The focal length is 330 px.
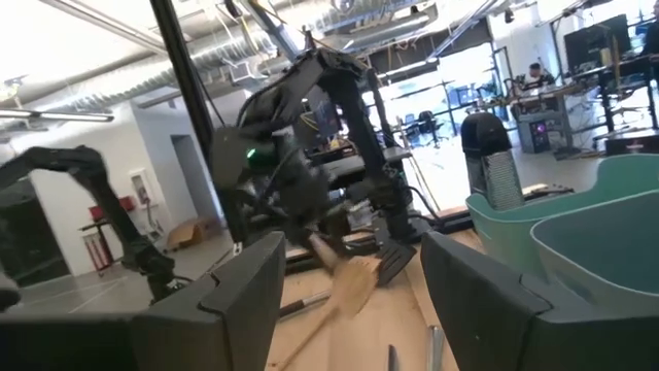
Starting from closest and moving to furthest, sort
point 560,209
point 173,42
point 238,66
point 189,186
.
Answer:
point 560,209 < point 173,42 < point 238,66 < point 189,186

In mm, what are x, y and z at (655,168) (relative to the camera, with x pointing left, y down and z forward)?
(-481, -27, 484)

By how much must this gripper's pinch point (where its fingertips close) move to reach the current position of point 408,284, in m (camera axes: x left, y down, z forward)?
(-0.130, 0.150, 0.464)

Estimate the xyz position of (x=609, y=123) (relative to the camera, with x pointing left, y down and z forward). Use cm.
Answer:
(-316.8, -71.2, 370.2)

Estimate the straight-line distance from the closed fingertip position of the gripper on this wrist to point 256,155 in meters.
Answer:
0.32

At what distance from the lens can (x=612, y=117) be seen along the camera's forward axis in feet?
12.04

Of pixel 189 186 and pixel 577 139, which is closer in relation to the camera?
pixel 577 139

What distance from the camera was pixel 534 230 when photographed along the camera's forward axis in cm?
36.4

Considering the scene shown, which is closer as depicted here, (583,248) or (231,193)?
(583,248)

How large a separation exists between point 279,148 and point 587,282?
352 millimetres

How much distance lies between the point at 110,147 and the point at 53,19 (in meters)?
2.16

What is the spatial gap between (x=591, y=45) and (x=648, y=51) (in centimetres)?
47.5

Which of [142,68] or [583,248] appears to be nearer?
[583,248]

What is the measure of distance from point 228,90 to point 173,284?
4.82 meters

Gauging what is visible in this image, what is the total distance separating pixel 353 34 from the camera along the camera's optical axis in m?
5.07

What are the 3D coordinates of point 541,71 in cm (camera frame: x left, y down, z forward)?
(-309.0, -165.5, 475.9)

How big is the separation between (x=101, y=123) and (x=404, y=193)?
5.86 m

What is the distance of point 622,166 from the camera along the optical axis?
0.52m

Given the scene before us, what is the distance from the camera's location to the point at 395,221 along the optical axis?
0.74m

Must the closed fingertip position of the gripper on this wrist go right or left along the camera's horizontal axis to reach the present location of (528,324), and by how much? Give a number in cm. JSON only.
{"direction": "right", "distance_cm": 2.6}

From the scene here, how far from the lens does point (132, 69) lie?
14.820 feet

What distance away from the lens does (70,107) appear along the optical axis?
4655 millimetres

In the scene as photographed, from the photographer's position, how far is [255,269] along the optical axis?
0.08m

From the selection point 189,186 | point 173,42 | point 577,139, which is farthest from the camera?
point 189,186

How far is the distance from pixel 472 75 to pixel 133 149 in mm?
5400

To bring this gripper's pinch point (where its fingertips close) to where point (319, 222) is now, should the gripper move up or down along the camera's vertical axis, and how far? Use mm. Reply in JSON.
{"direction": "down", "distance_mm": 28}

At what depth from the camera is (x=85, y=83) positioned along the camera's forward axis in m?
4.51
